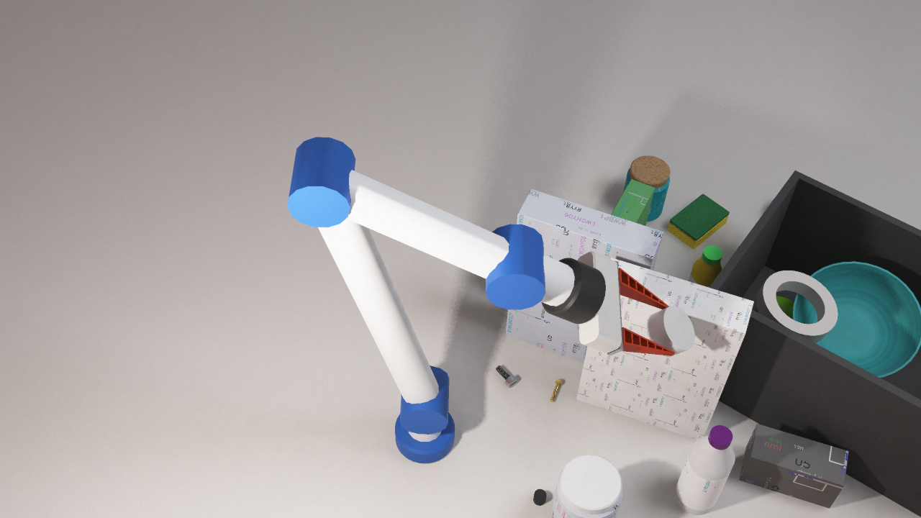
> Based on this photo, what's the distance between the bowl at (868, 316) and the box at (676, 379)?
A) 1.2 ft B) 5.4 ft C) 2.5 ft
A
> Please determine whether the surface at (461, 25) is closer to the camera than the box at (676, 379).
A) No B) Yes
A
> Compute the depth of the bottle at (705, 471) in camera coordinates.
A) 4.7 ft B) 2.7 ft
A
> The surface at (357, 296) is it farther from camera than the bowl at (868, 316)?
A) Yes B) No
B
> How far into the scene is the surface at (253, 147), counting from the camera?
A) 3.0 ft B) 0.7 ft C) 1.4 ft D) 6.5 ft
D
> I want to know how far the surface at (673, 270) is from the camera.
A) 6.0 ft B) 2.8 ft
A
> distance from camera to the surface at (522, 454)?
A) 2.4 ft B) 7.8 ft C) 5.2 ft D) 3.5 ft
C
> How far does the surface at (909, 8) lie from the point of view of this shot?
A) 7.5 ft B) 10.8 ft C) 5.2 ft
A
